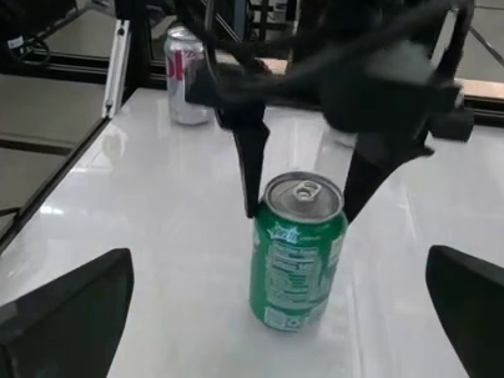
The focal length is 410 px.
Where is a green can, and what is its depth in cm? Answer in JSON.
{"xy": [301, 221], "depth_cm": 26.3}
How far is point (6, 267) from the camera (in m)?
0.374
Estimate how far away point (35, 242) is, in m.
0.399
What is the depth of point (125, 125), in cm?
57.9
